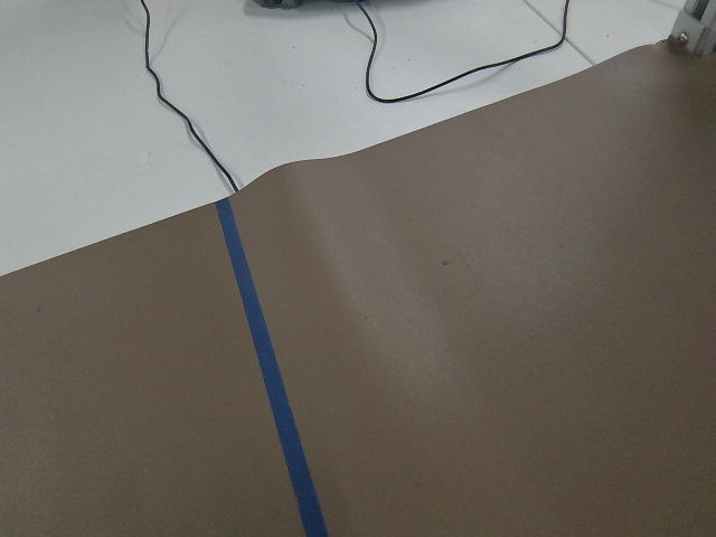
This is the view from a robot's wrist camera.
| range to the spot at pixel (x=278, y=245) (centimetres) | 34.4 |
| measured depth of the spot at pixel (x=379, y=227) (centimetres) | 34.2 |
| the spot at pixel (x=68, y=53) distance from viewpoint (centimetres) | 70.2 |
| proximity winner the spot at pixel (x=223, y=351) vs the spot at pixel (x=437, y=169) | spot at pixel (x=223, y=351) |
| distance the spot at pixel (x=359, y=312) to the spot at pixel (x=68, y=53) (centimetres) | 64.2 |
| the spot at pixel (x=359, y=312) z distance from camera (centimetres) | 30.9 |
| the spot at pixel (x=278, y=245) ↔ the spot at pixel (x=223, y=351) distance (centimetres) | 7.9 |
| the spot at pixel (x=102, y=489) depth estimate (centimetres) | 27.1 |
